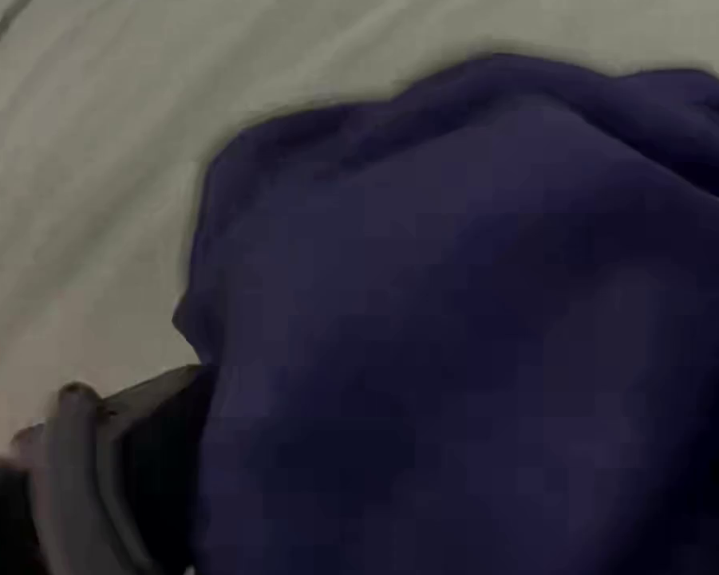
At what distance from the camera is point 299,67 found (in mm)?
202

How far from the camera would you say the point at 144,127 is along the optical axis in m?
0.203

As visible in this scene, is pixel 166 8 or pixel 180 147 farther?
pixel 166 8

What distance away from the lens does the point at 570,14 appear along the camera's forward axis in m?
0.193

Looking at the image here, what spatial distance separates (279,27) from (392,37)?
65 mm

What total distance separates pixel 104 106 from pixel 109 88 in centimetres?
1.6

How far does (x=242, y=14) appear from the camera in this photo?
228 millimetres

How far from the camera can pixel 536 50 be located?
185 mm

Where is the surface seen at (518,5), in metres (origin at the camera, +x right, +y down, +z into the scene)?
(0.081, -0.151, 0.200)

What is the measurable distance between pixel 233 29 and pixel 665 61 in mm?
238

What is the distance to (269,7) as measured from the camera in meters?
0.227

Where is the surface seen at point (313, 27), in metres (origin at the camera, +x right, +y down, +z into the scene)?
(-0.031, -0.133, 0.214)

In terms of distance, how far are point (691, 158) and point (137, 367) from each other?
7.79 inches

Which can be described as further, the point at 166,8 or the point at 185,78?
the point at 166,8

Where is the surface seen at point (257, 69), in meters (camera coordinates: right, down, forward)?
(-0.055, -0.102, 0.205)

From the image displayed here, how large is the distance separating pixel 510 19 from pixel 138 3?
0.836 feet

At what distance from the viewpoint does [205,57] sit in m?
0.217

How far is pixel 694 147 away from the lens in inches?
4.18

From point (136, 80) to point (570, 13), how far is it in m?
0.246

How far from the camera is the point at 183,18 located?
23.8cm

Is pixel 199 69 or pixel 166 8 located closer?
pixel 199 69
